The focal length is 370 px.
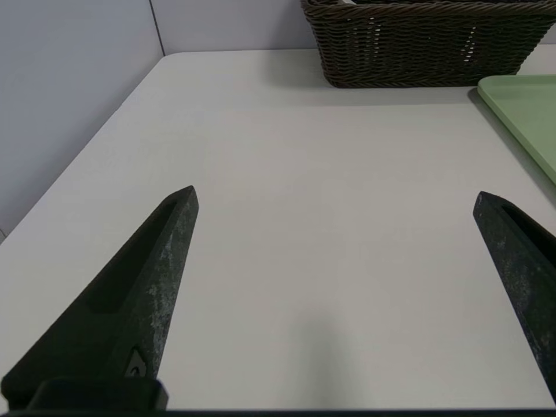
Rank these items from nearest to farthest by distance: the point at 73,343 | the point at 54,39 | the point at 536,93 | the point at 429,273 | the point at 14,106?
the point at 73,343
the point at 429,273
the point at 14,106
the point at 54,39
the point at 536,93

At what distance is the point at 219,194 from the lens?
0.312 metres

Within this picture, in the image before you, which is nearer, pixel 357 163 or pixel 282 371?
pixel 282 371

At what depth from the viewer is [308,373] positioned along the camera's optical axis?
0.189 meters

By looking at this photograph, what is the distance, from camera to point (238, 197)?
307 mm

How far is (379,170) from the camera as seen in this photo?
1.050 feet

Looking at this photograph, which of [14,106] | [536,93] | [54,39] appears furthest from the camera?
[536,93]

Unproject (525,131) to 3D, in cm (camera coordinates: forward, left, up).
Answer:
(34.6, -24.2, 7.6)

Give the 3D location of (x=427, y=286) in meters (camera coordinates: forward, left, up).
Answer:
(0.222, -0.092, -0.048)

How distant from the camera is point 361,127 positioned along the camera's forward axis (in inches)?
14.97

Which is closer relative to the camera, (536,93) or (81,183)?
(81,183)

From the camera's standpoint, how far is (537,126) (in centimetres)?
35.2

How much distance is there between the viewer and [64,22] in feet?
1.269

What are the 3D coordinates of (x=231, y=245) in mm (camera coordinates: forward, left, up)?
(265, 32, -26)

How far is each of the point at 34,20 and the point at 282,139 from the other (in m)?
0.244

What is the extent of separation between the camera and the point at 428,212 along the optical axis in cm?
27.3

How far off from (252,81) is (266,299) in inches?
13.86

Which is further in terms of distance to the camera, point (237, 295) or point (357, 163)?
point (357, 163)

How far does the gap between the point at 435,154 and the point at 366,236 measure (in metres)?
0.129

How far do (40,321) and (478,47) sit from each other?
47.3 centimetres

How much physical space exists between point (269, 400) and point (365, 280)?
0.091 m

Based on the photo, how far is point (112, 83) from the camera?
474mm

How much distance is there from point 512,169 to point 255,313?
0.250 metres
